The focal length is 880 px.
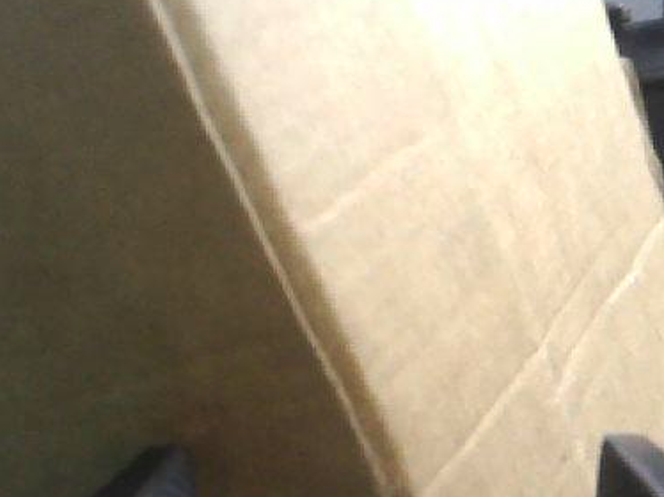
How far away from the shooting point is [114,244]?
11.1 cm

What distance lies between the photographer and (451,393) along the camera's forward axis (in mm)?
131

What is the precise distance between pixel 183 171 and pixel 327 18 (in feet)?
0.115

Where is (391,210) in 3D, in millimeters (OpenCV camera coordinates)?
(9, -6, 128)

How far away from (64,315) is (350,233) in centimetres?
3.9

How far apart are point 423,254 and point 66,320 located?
0.170 ft

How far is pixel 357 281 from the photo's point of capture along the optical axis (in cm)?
11.6

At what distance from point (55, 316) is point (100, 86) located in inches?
1.27

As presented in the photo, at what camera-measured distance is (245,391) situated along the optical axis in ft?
0.371

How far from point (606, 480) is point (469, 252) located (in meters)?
0.048

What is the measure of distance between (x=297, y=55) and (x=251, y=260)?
0.029 meters

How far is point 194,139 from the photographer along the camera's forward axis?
0.103 meters

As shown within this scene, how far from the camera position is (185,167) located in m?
0.104

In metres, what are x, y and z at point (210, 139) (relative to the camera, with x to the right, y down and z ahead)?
(-0.014, -0.012, 0.102)

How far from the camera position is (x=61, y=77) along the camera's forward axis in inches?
4.13

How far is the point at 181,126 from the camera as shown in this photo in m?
0.103

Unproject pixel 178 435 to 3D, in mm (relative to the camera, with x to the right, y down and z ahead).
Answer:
(-20, 25, 119)

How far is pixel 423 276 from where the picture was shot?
13.2cm
